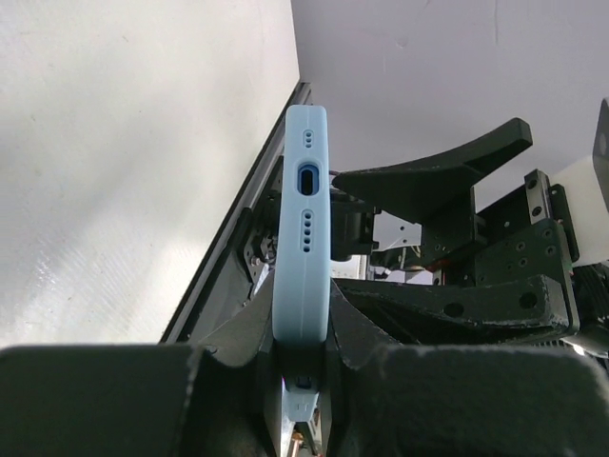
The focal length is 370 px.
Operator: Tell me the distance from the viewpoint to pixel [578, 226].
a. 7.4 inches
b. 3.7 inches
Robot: a
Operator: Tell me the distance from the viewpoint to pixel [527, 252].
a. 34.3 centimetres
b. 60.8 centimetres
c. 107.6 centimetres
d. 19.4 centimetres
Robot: d
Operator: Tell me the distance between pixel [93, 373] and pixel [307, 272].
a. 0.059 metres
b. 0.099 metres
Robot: a
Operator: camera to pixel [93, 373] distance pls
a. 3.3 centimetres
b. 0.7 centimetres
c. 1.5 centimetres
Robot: a
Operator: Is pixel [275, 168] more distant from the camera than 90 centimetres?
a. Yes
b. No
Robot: b
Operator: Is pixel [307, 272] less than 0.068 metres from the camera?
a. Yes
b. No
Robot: b
